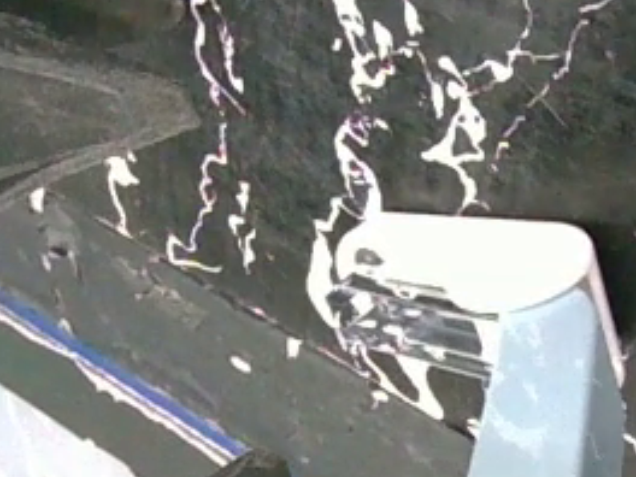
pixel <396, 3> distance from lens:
18.2 centimeters
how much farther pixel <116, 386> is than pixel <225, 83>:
12.0 centimeters
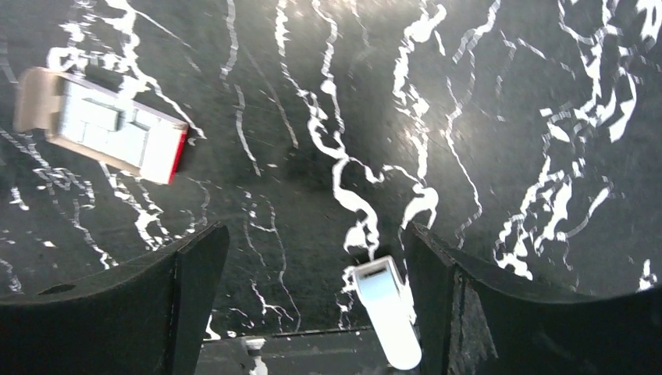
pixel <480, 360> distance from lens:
7.7 centimeters
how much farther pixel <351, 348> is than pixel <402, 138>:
6.5 centimeters
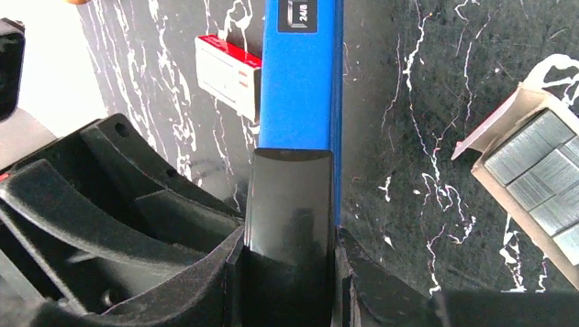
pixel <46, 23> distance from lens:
54.9 centimeters
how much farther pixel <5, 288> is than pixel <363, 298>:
10.0 centimeters
